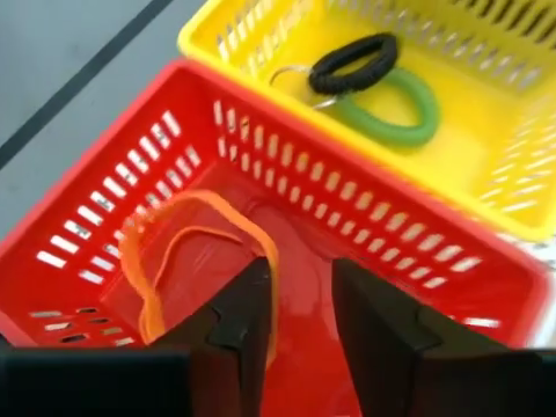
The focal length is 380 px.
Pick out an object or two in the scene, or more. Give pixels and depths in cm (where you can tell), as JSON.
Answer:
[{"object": "orange rubber band", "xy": [190, 236]}, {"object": "green coil band", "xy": [377, 86]}, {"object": "basket", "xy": [94, 272], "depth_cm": 16.1}]

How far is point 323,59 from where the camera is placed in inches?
7.78

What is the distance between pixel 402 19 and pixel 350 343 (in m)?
0.182

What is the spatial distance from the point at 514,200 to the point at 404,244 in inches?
1.80

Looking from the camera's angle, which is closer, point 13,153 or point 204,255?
point 204,255

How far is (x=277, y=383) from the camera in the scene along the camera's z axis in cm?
16.0

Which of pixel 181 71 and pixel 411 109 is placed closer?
pixel 181 71

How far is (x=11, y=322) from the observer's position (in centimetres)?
11.5

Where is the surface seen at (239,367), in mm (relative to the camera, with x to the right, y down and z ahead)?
(-6, 26, 60)

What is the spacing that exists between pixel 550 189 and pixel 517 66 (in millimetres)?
90

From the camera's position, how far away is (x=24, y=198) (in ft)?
4.061

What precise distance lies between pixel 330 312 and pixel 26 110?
157.5 cm

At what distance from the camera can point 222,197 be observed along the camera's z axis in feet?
0.609

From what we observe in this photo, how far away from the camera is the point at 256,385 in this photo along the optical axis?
0.079 m

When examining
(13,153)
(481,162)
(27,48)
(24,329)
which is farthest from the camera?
(27,48)

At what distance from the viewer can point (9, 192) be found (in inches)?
49.10

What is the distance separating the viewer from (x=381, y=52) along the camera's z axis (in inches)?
7.58

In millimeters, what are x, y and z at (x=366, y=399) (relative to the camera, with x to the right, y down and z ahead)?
(19, 41, 81)
